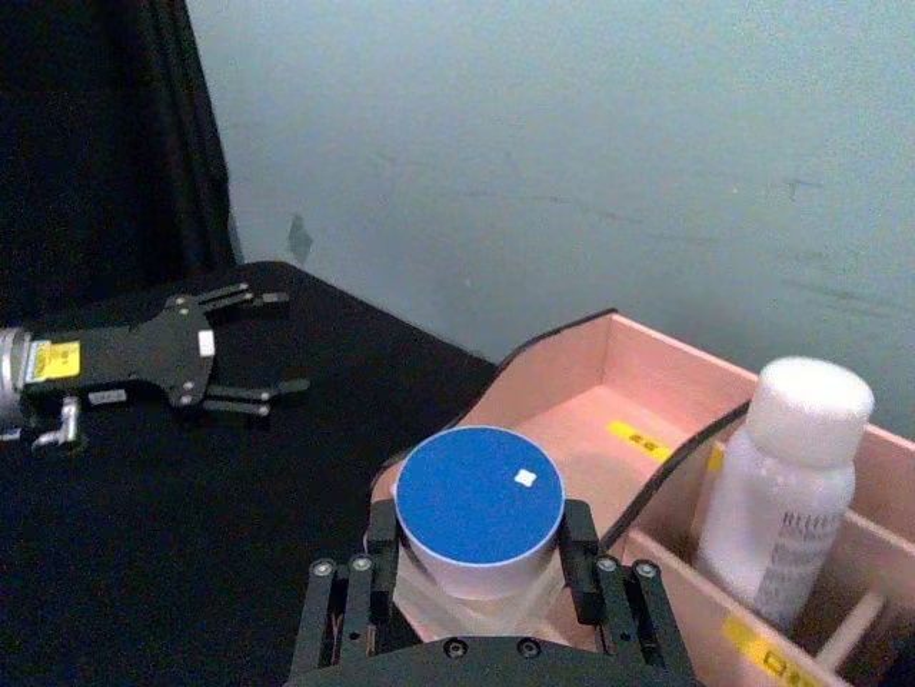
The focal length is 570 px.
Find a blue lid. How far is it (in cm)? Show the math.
Position in the image: (476, 503)
Edges: (435, 435), (532, 580)
Apparent size = √((532 - 435)² + (580 - 435)²) = 174 px
True size ≈ 4.7 cm
Distance from the camera = focal length × true size / apparent size = 570 × 4.7 / 174 = 15.4 cm
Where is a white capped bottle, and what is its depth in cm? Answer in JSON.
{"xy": [784, 488], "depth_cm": 19.6}
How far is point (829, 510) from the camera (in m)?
0.20
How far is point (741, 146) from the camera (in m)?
0.34
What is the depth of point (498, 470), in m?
0.16
